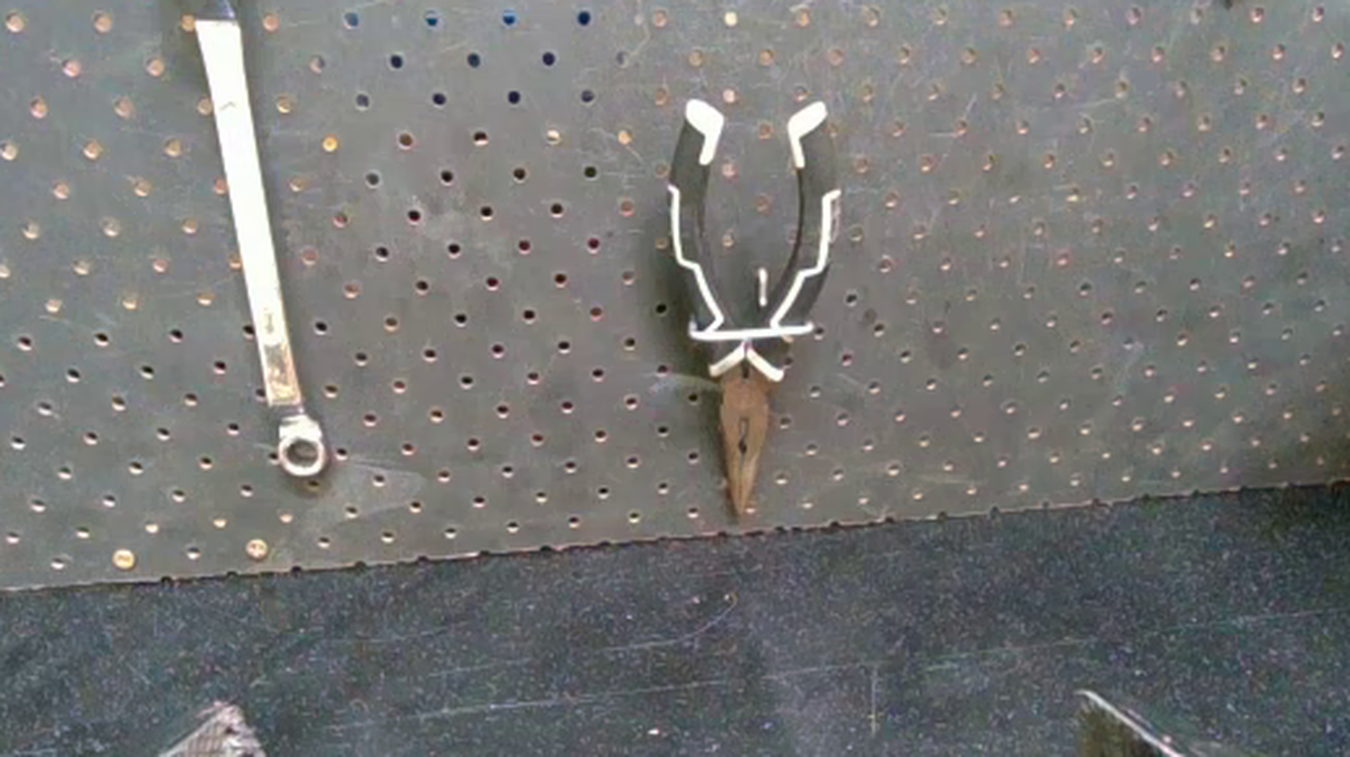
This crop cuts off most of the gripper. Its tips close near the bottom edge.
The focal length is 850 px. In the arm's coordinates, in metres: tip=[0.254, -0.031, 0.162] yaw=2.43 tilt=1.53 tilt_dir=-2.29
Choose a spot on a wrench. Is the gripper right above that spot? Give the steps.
Wrench: pixel (309, 458)
Going straight down, the gripper lands: below the picture
Error right in the picture ≈ -0.143 m
Error up in the picture ≈ 0.220 m
Picture right, in the arm's axes = (cos(yaw), sin(yaw)) = (cos(2.43), sin(2.43)) = (-0.757, 0.653)
Picture up, in the arm's axes = (-sin(yaw), cos(yaw)) = (-0.653, -0.757)
Move = error right · picture right + error up · picture up = -0.143 · (-0.757, 0.653) + 0.220 · (-0.653, -0.757) = (-0.035, -0.260) m
Goal = tip + move = (0.254, -0.031) + (-0.035, -0.260) = (0.219, -0.291) m
Distance to move = √((-0.035)² + (-0.260)²) = 0.262 m
Lined up (within 0.02 m)? 0.262 ≥ 0.02, so no
